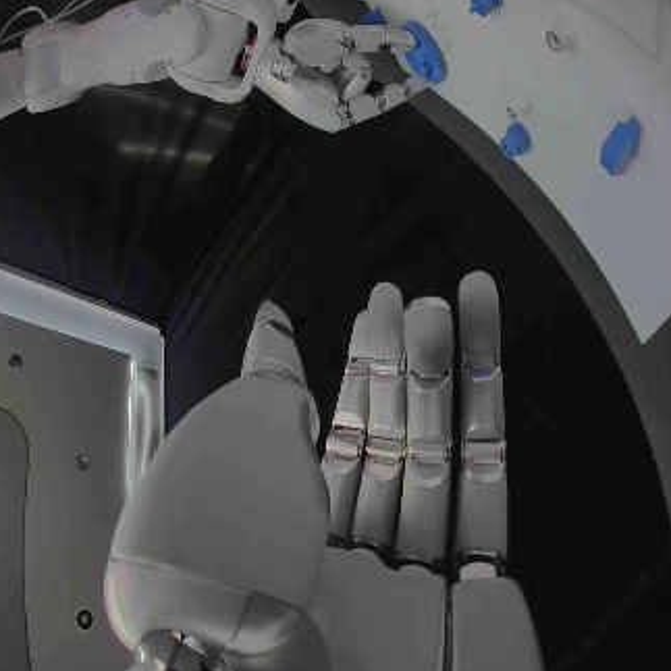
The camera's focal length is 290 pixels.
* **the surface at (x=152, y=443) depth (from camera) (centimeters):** 122.5
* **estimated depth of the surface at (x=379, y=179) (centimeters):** 63.3
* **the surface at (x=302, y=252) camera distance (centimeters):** 80.2
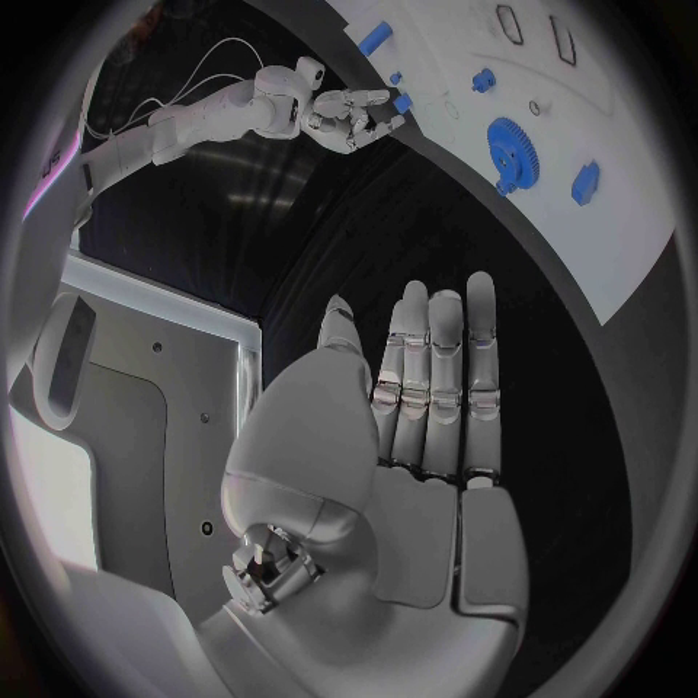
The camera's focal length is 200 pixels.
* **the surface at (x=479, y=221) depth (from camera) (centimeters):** 31.8
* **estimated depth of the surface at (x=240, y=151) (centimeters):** 69.4
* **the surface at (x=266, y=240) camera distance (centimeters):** 113.8
